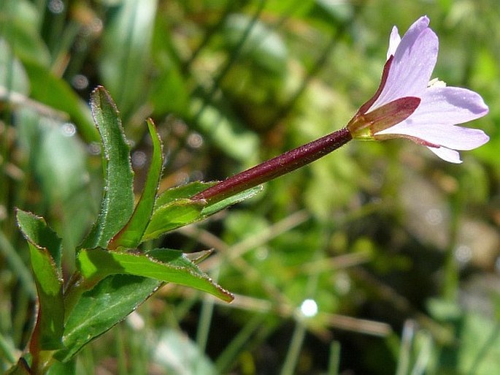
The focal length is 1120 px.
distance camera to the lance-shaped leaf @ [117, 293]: 5 in.
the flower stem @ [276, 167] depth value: 4 in.
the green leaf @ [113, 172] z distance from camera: 5 in.
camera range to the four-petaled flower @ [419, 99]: 4 in.
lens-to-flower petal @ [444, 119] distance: 4 in.
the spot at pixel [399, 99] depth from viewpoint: 5 in.
